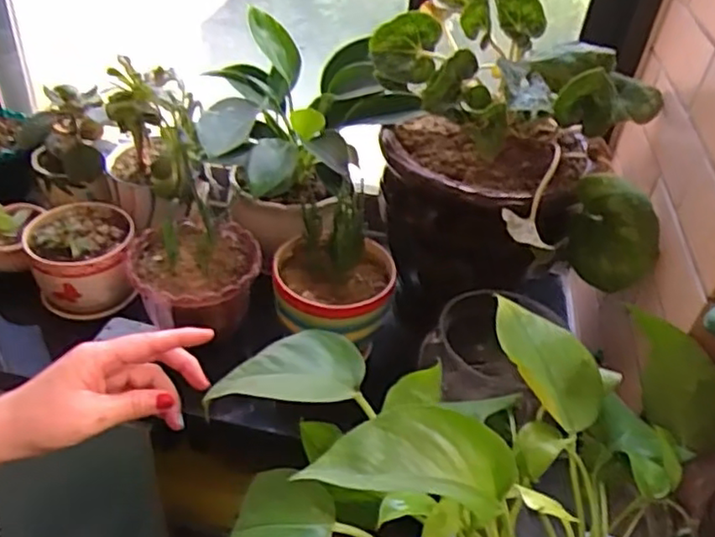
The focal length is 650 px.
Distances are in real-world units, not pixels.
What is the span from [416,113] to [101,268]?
15.72 inches

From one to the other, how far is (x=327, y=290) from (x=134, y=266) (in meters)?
0.216

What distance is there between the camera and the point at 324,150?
2.381 ft

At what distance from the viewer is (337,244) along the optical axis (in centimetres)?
66.5

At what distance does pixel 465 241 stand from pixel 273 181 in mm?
215

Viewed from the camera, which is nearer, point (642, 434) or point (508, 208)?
point (642, 434)

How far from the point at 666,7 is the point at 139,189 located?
64.5 centimetres

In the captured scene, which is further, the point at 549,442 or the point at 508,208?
the point at 508,208

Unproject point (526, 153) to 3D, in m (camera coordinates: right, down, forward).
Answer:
(0.179, -0.122, 0.690)

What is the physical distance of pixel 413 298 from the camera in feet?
2.651

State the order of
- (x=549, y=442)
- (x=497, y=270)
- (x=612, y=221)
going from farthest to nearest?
(x=497, y=270), (x=612, y=221), (x=549, y=442)

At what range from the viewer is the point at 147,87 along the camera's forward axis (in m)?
0.749

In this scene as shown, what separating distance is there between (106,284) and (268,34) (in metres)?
0.341

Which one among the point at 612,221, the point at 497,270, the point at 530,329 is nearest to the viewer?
the point at 530,329

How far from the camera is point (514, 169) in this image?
0.679 m

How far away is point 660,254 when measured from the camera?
600 mm

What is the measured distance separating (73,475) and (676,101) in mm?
1282

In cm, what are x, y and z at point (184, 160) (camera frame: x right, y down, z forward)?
(-20.3, -12.6, 76.0)

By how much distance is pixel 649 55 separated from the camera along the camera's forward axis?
762 millimetres

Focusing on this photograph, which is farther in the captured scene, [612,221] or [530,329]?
[612,221]

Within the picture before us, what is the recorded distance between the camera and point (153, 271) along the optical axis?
28.29 inches

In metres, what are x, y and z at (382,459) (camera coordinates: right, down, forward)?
(0.013, 0.104, 0.353)

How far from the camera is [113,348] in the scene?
456 millimetres
